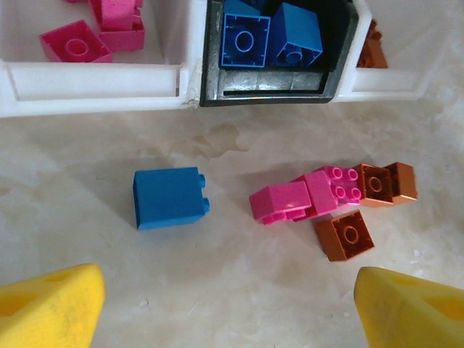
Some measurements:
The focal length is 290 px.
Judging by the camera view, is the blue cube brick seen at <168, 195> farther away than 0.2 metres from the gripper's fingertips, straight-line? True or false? False
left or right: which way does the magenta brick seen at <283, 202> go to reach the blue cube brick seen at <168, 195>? left
